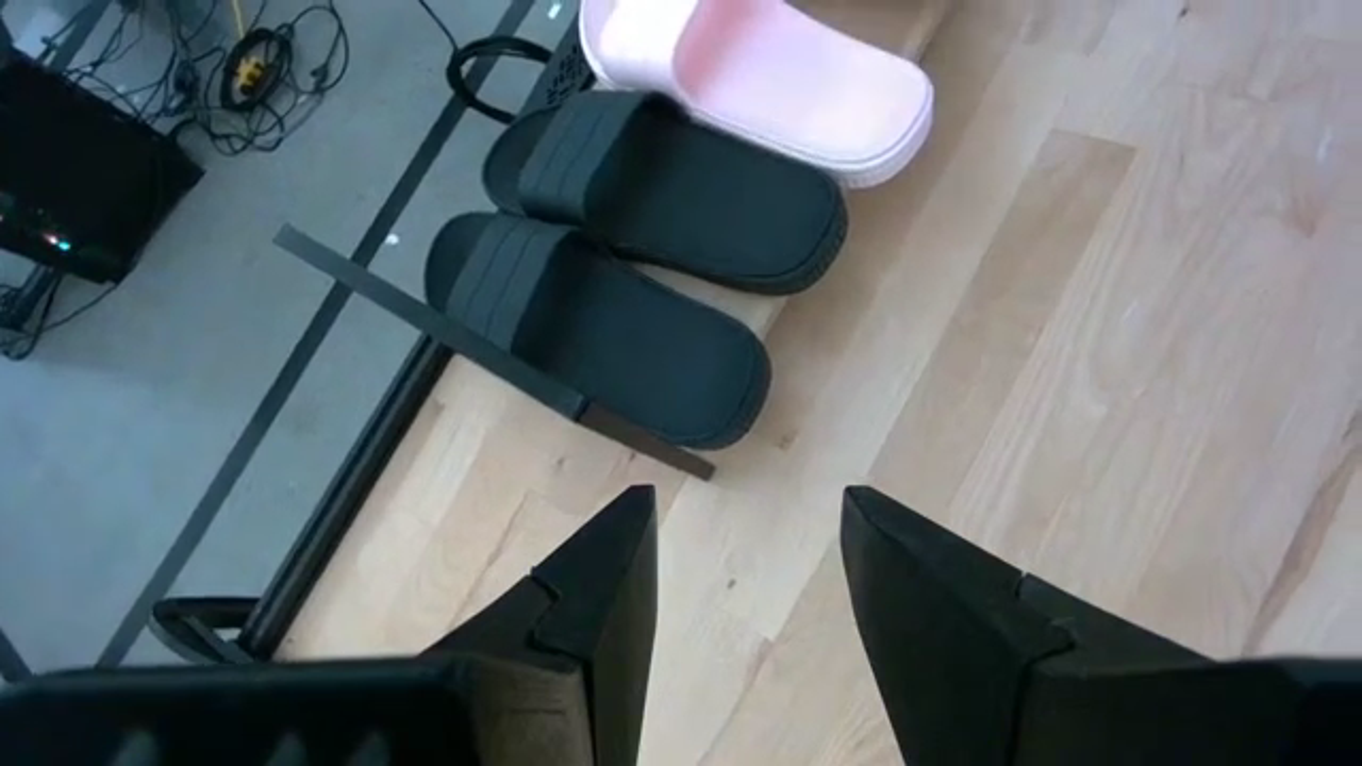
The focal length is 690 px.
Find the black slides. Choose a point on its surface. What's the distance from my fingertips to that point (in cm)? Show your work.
Where the fingertips would meet: pixel (750, 510), depth ≈ 11.0 cm
Black slides: pixel (637, 254), depth ≈ 40.4 cm
Ahead = object depth - fingertip depth = 40.4 - 11.0 = 29.4 cm
Right of the fingertips ≈ -3.9 cm
Down from the fingertips ≈ -9.8 cm
Total distance = √(ahead² + right² + down²) = √(29.4² + (-3.9)² + (-9.8)²) = 31.2 cm
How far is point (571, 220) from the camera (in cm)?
39.1
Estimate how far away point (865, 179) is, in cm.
38.1
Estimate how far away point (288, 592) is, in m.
0.47
